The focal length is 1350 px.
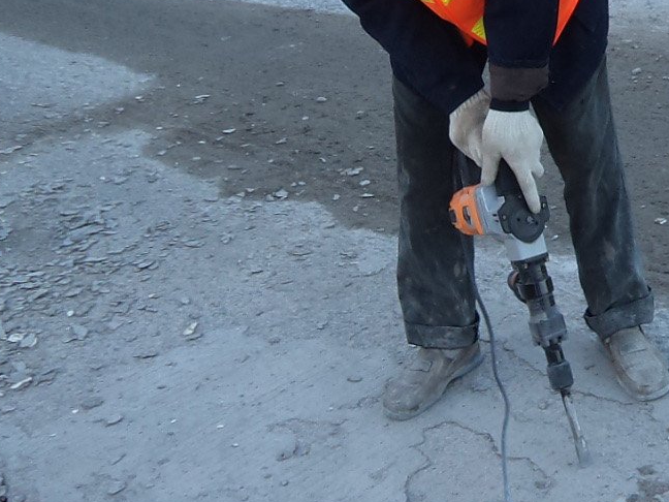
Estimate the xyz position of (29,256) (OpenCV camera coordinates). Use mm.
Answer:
(-903, 12, 4335)

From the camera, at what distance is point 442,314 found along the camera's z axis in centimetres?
319

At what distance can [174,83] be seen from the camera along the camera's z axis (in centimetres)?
560

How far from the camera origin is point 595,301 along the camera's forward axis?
10.3 ft

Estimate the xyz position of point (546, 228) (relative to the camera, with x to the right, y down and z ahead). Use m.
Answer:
(0.61, -0.06, 3.89)

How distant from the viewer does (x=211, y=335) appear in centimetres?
370

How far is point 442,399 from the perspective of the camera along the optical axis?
3.24 m

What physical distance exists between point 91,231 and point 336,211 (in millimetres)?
771

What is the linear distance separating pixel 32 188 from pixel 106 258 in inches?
28.9

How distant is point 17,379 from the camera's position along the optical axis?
144 inches

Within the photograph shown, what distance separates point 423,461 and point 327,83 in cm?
252

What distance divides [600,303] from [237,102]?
2.45m

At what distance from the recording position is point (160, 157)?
16.1ft

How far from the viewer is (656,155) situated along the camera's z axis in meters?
4.22

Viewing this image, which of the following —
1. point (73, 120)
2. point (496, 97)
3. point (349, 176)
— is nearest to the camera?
point (496, 97)

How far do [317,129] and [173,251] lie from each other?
902mm

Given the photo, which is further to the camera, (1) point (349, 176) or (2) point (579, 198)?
(1) point (349, 176)

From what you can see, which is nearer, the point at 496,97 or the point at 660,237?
the point at 496,97

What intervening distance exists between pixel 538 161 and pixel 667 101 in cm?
203

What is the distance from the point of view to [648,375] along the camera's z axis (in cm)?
304

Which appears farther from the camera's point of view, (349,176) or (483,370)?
(349,176)

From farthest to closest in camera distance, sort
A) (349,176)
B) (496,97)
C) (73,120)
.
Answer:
(73,120), (349,176), (496,97)

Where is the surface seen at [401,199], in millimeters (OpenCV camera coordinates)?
(154, -118, 3138)
